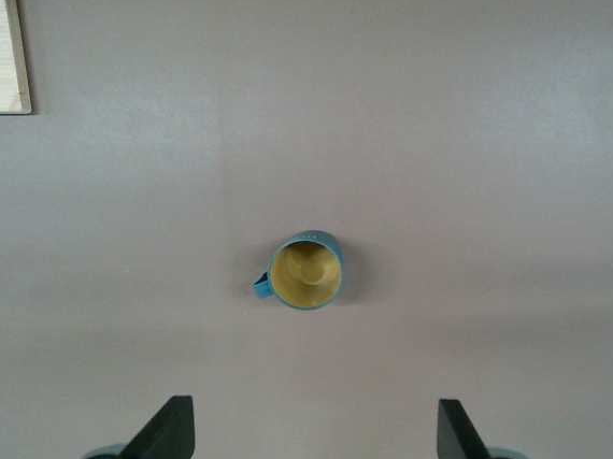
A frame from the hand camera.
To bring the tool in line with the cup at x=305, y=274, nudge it left.
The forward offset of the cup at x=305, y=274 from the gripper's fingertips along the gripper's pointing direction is 15.5 in.
